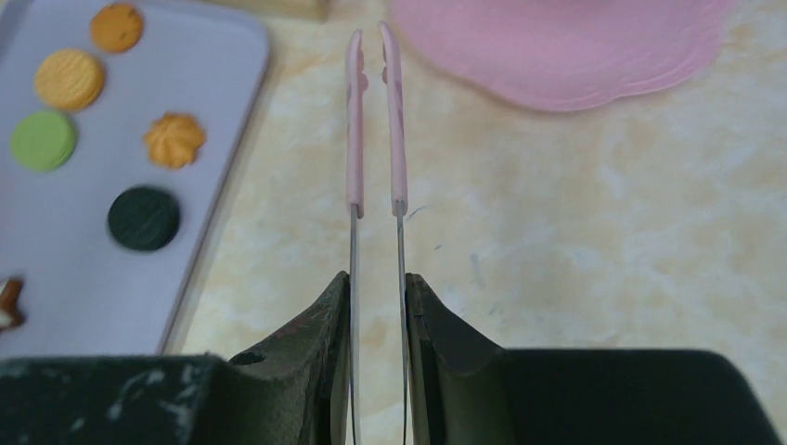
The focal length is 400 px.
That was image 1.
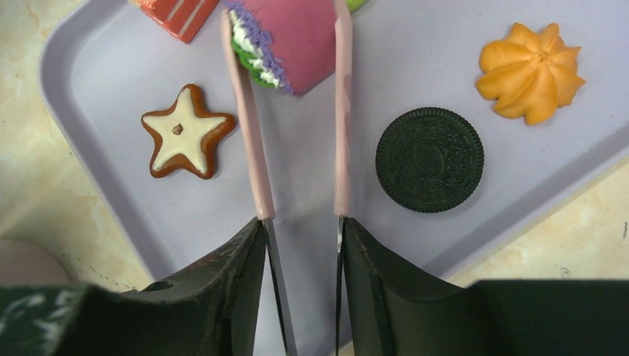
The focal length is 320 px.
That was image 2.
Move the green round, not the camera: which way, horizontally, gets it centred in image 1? right
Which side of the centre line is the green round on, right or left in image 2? right
